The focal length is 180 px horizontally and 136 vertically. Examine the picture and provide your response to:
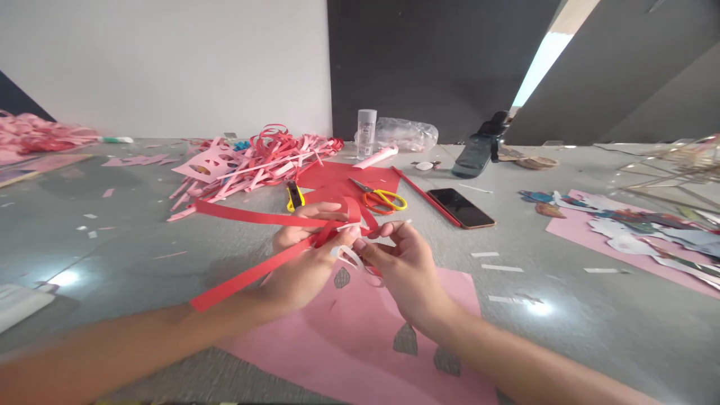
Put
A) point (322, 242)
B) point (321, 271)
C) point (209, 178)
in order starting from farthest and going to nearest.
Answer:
1. point (209, 178)
2. point (322, 242)
3. point (321, 271)

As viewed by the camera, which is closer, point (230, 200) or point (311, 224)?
point (311, 224)

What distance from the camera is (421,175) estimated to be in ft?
1.846

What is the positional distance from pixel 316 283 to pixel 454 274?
22.3 cm

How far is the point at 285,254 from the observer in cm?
17.5

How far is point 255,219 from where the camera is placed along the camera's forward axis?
0.181 m

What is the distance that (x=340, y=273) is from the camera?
277mm

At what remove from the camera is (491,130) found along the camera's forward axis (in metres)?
0.444

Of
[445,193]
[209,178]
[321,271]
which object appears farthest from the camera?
[445,193]

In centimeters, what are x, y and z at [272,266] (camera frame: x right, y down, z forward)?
(-7.9, 7.7, 16.2)

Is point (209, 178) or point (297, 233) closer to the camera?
point (297, 233)

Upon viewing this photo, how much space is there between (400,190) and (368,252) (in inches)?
12.72

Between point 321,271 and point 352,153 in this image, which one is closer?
point 321,271

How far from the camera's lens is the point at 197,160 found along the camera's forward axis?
0.512 m

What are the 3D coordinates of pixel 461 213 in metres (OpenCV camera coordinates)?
(0.360, 0.049, 0.618)

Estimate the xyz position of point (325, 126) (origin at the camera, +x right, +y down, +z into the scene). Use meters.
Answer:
(-0.152, -0.469, 0.814)

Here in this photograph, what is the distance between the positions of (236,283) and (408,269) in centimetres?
15.3

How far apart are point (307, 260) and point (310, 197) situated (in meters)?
0.305

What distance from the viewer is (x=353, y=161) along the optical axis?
26.36 inches

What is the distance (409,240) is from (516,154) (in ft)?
2.825

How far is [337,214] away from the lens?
21.5cm

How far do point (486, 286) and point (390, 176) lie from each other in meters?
0.406

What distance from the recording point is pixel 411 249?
0.656 ft
